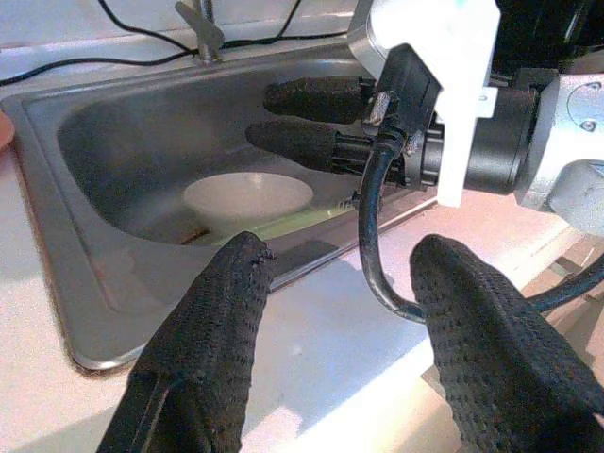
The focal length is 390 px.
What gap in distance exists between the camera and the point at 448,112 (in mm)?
147

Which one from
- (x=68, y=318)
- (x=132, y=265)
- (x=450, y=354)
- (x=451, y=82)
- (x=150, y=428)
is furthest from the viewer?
(x=132, y=265)

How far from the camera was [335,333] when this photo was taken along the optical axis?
187mm

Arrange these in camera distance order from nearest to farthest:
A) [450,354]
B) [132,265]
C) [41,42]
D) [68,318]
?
[450,354], [68,318], [132,265], [41,42]

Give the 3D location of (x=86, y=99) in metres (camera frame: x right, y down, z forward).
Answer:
(-0.252, -0.151, 0.435)

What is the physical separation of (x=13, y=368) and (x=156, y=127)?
393 mm

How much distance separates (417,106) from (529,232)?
0.181 m

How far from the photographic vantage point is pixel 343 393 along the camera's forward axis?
6.44 inches

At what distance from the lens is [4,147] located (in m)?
0.318

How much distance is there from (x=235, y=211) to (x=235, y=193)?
43mm

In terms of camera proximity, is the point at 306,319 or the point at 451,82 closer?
the point at 451,82

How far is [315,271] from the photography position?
0.716 ft

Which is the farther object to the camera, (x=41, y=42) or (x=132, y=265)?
(x=41, y=42)

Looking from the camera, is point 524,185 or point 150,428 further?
point 524,185

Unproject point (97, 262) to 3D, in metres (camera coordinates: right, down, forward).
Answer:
(-0.120, 0.019, 0.219)

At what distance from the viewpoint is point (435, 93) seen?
143mm

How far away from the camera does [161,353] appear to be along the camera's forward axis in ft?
0.207

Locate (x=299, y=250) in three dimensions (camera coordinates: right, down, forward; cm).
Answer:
(-0.3, 1.3, 22.8)

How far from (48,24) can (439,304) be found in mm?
585

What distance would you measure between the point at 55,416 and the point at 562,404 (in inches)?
6.97

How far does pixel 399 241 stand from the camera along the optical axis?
0.247 m

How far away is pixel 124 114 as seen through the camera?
1.524 feet

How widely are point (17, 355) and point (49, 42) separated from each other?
46.6cm
